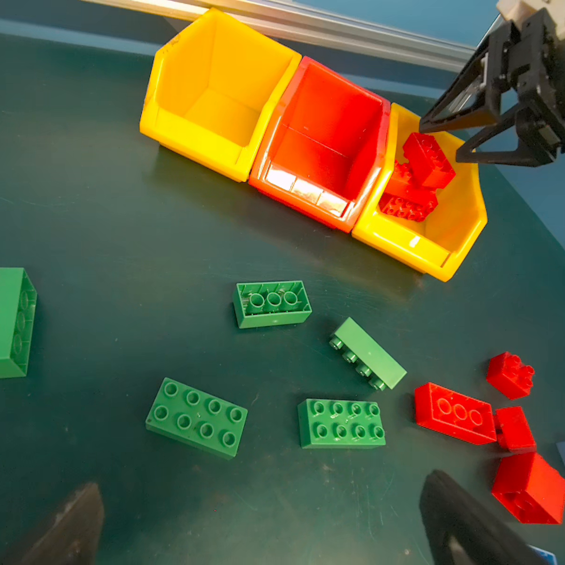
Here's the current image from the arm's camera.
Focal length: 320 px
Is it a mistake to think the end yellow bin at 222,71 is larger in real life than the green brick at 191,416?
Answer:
no
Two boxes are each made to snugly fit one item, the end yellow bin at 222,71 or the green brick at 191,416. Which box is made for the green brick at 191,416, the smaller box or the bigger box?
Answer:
the smaller box
